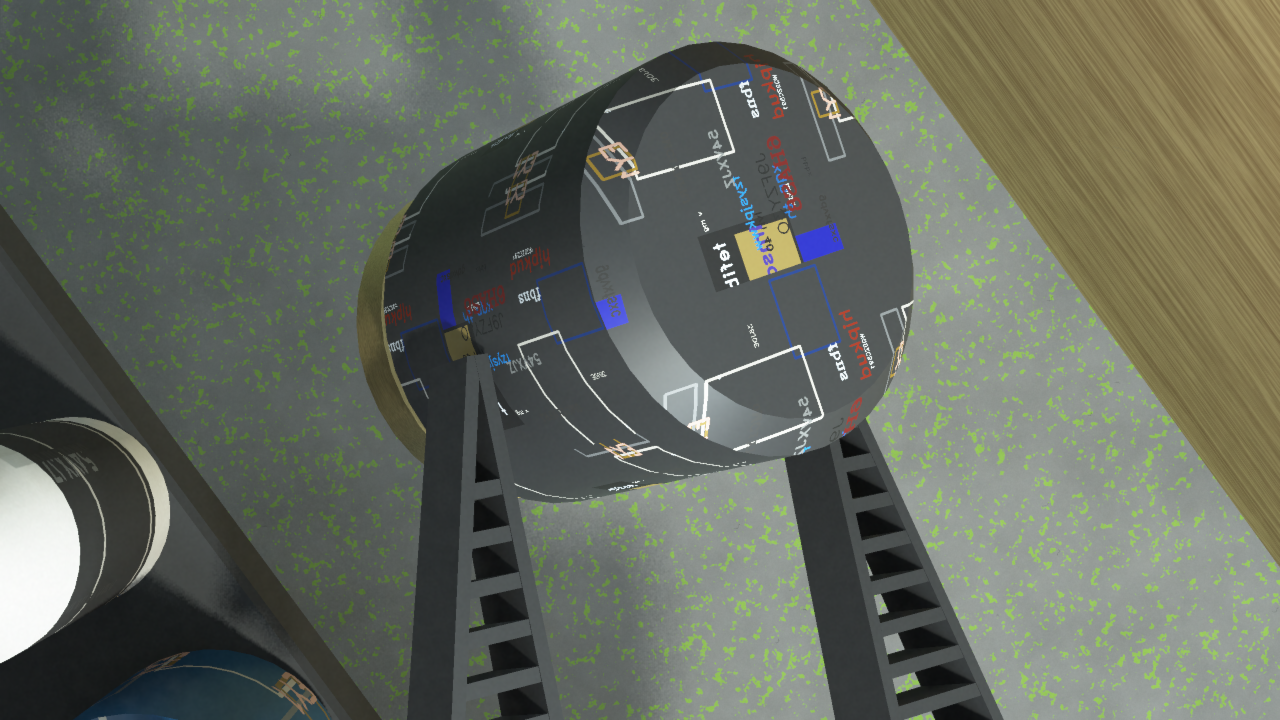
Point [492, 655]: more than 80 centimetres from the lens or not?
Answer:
no
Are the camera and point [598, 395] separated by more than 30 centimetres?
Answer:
yes
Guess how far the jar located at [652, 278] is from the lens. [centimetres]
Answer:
34 centimetres
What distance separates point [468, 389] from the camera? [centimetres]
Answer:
36 centimetres
